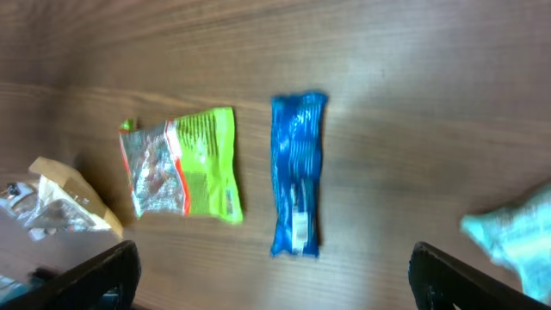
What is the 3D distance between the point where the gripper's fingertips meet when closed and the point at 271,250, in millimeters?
266

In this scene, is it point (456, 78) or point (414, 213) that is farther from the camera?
point (414, 213)

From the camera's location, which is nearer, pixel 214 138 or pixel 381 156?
pixel 381 156

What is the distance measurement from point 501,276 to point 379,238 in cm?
12.0

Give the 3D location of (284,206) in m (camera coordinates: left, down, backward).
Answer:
(-0.013, 0.058, -0.309)

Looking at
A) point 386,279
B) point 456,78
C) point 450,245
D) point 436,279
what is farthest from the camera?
point 386,279

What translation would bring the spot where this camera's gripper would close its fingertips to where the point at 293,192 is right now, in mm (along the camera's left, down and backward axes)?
(-22, 7, -210)

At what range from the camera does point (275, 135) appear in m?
0.303

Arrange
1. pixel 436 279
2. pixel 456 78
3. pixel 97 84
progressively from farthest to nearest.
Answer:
pixel 97 84
pixel 456 78
pixel 436 279

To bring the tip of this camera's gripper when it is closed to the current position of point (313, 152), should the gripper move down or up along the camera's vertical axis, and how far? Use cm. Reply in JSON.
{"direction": "up", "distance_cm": 3.6}

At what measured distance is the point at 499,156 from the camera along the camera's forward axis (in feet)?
0.851

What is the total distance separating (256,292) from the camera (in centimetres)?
39.1

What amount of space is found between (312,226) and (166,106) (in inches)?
9.61

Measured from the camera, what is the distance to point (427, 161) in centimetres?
28.1

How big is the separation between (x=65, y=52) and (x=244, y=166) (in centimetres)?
32.9

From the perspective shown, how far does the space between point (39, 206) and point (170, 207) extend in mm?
219

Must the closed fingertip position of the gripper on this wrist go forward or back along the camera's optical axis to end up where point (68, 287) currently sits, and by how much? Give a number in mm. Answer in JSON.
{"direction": "back", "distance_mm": 31}

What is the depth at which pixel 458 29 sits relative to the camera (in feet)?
0.819

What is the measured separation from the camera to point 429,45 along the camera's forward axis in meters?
0.260

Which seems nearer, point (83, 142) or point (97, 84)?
point (97, 84)

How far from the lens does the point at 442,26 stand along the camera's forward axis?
253 millimetres

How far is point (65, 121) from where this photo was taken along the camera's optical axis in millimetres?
447

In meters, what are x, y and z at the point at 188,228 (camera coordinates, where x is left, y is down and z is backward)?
(0.123, 0.109, -0.407)

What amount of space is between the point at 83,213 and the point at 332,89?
0.392m

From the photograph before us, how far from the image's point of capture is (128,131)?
385mm

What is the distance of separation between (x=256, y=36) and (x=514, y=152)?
0.280 meters

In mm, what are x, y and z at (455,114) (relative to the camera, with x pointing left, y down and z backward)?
(-174, -38, -264)
